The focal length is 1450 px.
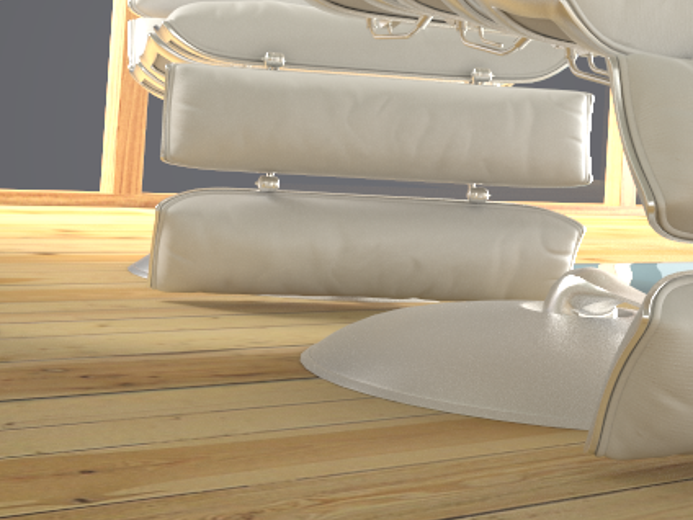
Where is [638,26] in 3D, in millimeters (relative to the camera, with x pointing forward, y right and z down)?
(1112, 226, -180)

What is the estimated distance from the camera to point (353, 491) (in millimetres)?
968

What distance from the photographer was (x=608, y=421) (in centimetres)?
104

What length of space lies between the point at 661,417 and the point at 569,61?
338 mm

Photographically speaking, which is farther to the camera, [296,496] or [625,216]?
[625,216]

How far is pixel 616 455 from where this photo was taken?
1.05m

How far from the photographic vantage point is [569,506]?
97 centimetres

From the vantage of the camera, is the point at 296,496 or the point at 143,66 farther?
the point at 143,66

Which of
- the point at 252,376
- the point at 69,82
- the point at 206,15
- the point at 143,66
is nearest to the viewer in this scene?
the point at 252,376

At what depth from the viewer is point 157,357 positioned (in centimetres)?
143

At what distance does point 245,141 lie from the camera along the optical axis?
1.77 metres

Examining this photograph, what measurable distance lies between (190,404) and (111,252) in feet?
4.11

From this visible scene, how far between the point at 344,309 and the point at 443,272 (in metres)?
0.14

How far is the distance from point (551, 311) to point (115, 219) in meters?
1.84

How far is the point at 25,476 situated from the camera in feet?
3.11

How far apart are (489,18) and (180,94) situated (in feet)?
2.04

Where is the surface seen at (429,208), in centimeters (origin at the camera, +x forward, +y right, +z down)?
(189, 11, -7)

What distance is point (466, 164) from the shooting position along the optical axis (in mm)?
1844

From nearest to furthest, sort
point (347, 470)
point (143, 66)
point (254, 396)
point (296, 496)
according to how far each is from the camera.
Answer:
point (296, 496)
point (347, 470)
point (254, 396)
point (143, 66)

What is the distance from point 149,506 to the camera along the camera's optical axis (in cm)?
90

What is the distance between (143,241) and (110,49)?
1.00 metres

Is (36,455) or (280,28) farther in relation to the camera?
(280,28)

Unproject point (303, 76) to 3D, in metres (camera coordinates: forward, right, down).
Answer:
(1.80, -0.05, -0.23)
